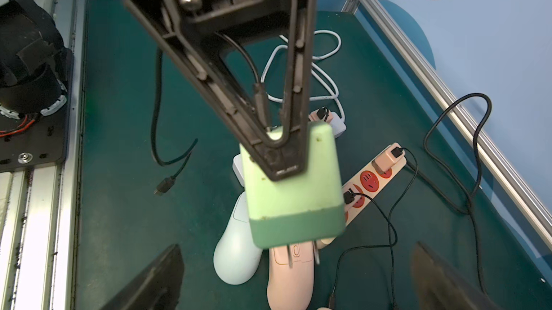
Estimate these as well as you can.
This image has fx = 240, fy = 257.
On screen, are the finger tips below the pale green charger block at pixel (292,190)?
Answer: Yes.
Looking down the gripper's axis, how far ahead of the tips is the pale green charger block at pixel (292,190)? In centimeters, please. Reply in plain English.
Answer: Moving straight along its axis, the tool tip reaches the level of the pale green charger block at pixel (292,190) after 2.4 cm.
